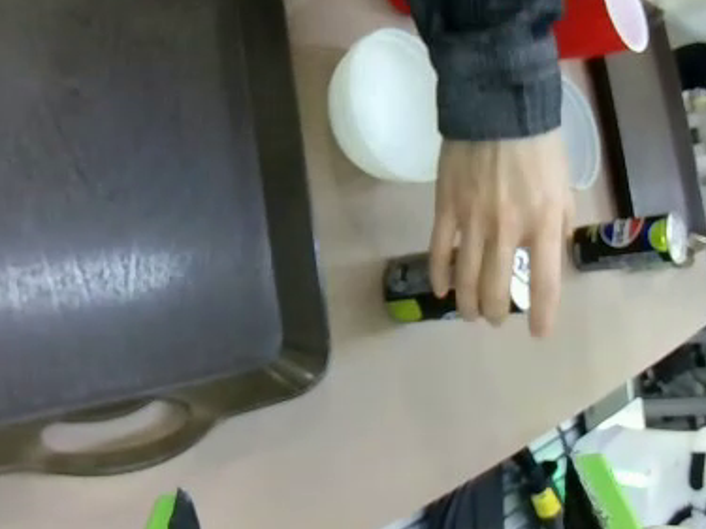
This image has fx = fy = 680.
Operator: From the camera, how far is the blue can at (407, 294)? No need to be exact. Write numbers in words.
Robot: Forty-eight centimetres.
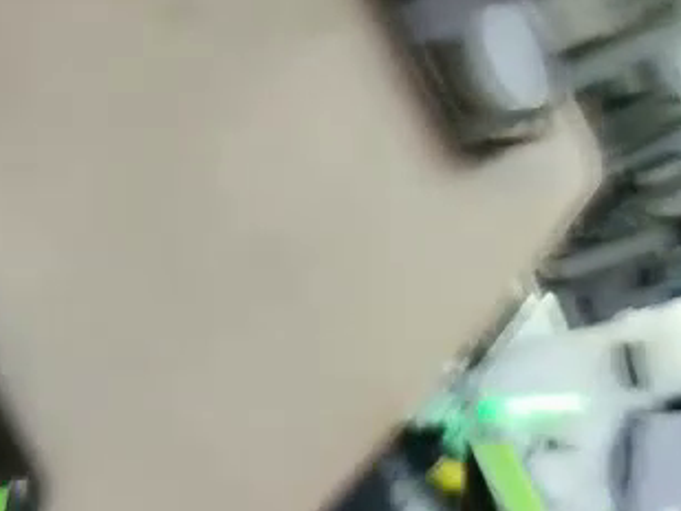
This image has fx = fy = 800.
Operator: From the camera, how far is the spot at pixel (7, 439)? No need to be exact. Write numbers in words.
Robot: Thirty-eight centimetres.
